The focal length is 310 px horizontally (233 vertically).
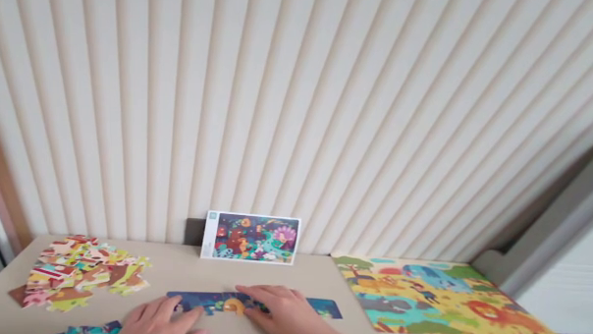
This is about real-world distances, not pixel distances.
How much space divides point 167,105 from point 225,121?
8.76 inches

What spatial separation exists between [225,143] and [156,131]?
0.265m

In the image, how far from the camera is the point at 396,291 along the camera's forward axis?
564mm

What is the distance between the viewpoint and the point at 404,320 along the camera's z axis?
1.613ft

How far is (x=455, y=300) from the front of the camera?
0.583m

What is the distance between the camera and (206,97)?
109.4 centimetres

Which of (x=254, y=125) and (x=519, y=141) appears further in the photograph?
(x=254, y=125)

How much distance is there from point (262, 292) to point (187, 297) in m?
0.121

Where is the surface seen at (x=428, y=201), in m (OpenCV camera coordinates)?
(0.226, 0.088, 0.624)

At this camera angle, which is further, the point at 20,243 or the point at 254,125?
the point at 254,125

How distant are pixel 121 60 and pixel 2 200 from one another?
76.1 cm

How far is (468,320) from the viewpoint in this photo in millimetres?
535

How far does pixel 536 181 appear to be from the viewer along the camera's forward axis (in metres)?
0.643

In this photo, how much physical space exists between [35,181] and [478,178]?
4.571 feet

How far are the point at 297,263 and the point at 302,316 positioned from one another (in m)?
0.220

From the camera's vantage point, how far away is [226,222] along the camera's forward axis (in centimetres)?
53.1

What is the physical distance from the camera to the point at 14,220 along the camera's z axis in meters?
0.443

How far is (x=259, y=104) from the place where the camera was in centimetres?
114.6

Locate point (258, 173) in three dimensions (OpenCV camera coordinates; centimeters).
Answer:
(-15.4, 3.3, 123.9)

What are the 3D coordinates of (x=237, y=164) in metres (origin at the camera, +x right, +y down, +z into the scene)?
(-0.234, -0.016, 1.226)
